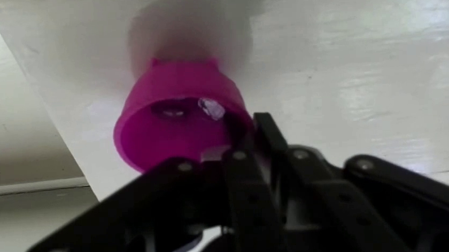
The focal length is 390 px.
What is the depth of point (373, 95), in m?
0.198
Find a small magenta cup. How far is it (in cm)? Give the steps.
Pixel: (182, 79)
Endpoints: (116, 123), (240, 96)
Apparent size = sqrt((240 - 116)**2 + (123 - 96)**2) = 127 px
Actual size ~ 5.2 cm
Distance = focal length * actual size / apparent size = 390 * 5.2 / 127 = 16.0 cm
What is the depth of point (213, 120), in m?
0.196
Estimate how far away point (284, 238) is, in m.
0.083
